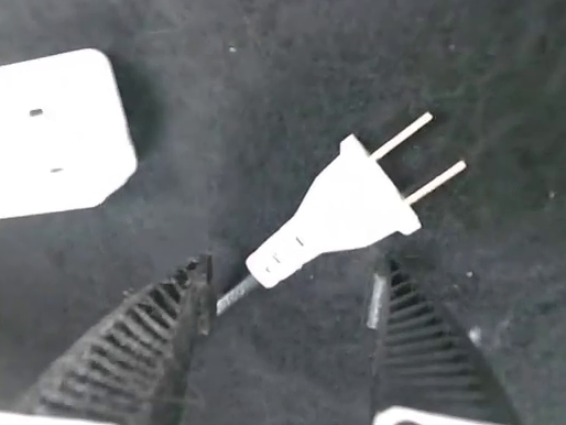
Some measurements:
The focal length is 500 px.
[request] Please tell me the depth of point (224, 322) as seen from the camera. In centimetres, please. Reply in plain English.
[reply] The camera's distance to point (224, 322) comes out to 13.6 centimetres.
[request] Checking: how far is the loose plug at pixel (341, 217) from my camera right now (centimetres)? Reply in plain English.
[reply] The loose plug at pixel (341, 217) is at a depth of 11.0 centimetres.
[request] What's the z-distance of point (83, 291) from the camera (centimetres)? Reply in plain English.
[reply] The depth of point (83, 291) is 13.4 centimetres.
[request] Camera distance of point (519, 262) (centimetres)? Reply in plain English.
[reply] Point (519, 262) appears at a camera distance of 12.2 centimetres.
[request] Compare point (379, 83) with point (259, 380): which one is closer to the camera? Reply in plain English.
[reply] From the camera's viewpoint, the closer of point (379, 83) and point (259, 380) is point (379, 83).
[request] Point (253, 133) — depth (centimetres)? Reply in plain English.
[reply] The depth of point (253, 133) is 11.2 centimetres.
[request] Can you estimate how far the loose plug at pixel (341, 217) is from point (391, 317) (centimetres)? Reply in plain English.
[reply] Going straight from point (391, 317) to the loose plug at pixel (341, 217) covers 2.3 centimetres.
[request] Roughly how far is point (253, 133) from point (379, 83) in the actual scene (centimetres)? Reply in plain English.
[reply] Straight-line distance, point (253, 133) to point (379, 83): 2.9 centimetres.
